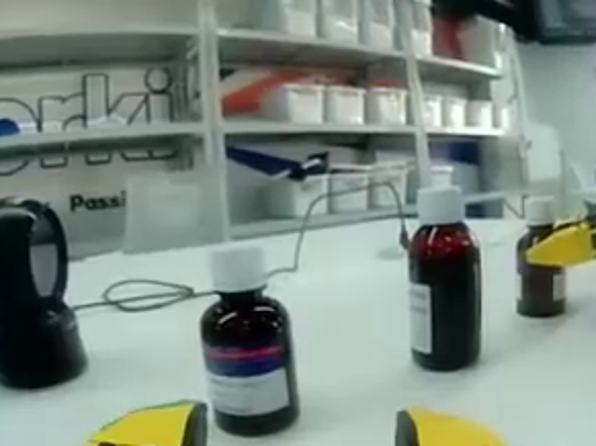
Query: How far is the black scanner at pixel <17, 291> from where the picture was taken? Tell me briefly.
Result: Approximately 0.25 m.
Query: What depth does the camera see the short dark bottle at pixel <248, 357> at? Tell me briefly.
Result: Depth: 0.20 m.
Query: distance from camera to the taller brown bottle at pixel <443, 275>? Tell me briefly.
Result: Around 0.25 m.
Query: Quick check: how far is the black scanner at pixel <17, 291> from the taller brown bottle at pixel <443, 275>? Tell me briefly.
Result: The distance is about 0.28 m.
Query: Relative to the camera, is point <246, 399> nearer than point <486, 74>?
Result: yes
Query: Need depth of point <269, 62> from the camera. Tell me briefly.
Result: About 1.77 m from the camera.
